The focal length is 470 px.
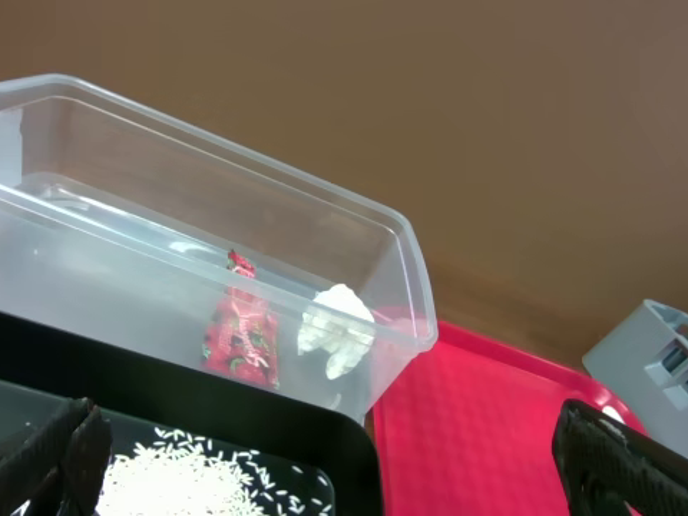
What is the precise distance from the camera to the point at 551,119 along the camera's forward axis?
56.6 cm

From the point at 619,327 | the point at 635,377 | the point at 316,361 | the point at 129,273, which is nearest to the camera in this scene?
the point at 129,273

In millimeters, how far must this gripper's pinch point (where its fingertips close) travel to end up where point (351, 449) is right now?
196

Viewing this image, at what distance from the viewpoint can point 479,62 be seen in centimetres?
53.3

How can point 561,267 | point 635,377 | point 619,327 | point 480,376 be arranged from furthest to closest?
point 561,267
point 619,327
point 635,377
point 480,376

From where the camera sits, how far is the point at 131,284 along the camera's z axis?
0.251 m

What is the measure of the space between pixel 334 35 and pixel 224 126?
0.171 meters

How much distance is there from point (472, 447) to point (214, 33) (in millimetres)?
493

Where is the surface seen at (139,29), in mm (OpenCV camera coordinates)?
(-229, -257, 513)

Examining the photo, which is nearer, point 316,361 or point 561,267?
point 316,361

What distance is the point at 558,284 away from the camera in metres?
0.687

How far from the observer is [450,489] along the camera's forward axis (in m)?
0.315

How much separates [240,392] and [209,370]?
2.4 cm

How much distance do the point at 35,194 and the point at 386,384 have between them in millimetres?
322

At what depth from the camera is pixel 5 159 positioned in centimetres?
32.6

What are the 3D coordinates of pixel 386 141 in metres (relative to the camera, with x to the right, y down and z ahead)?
(0.052, -0.145, 0.579)

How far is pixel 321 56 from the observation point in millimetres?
530

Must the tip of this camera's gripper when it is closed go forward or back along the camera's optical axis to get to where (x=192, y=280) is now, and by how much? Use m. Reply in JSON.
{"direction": "forward", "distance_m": 0.148}

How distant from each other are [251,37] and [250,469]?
0.451 m

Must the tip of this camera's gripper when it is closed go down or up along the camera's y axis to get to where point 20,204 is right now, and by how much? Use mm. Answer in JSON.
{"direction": "up", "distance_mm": 60}

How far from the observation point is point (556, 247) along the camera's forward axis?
655mm

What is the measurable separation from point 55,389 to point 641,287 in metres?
0.743

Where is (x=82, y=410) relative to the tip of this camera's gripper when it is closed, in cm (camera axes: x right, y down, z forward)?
(-4.6, -0.5, -0.9)

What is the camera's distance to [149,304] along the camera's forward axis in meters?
0.256

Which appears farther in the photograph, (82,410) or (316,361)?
(316,361)

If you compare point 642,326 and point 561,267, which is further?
point 561,267

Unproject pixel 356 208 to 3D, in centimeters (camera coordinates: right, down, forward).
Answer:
(1.0, -4.3, 40.6)
